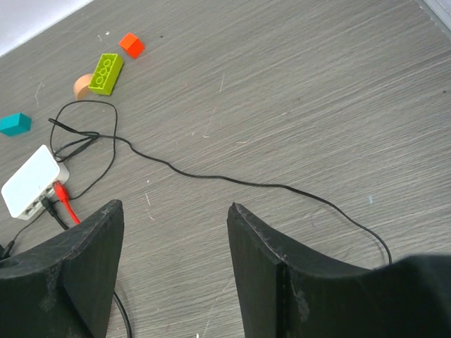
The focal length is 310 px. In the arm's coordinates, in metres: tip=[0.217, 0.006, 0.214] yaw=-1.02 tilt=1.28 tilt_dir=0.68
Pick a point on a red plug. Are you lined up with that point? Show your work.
Red plug: at (60, 191)
Where the gripper would land if lowered straight down: (251, 256)
Gap right in the image: about -0.259 m
Gap up in the image: about 0.099 m
Image right, in the arm's axes = (cos(yaw), sin(yaw)) = (cos(-1.02), sin(-1.02)) = (0.523, -0.852)
Image up, in the arm's axes = (-sin(yaw), cos(yaw)) = (0.852, 0.523)
Move = gap right * image right + gap up * image up = -0.259 * (0.523, -0.852) + 0.099 * (0.852, 0.523) = (-0.051, 0.272) m
Goal = tip + move = (0.217, 0.006) + (-0.051, 0.272) = (0.166, 0.278) m
Length of the move = sqrt((-0.051)^2 + 0.272^2) = 0.277 m
Lined up (within 0.02 m)? 0.277 >= 0.02, so no
